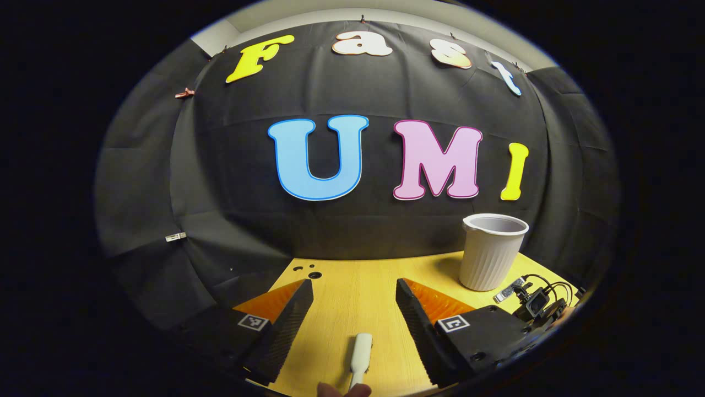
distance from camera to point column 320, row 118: 0.452 m.
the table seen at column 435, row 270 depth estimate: 0.532 m.
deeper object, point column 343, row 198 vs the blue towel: Blue towel not visible.
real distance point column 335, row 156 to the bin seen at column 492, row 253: 0.532 m.
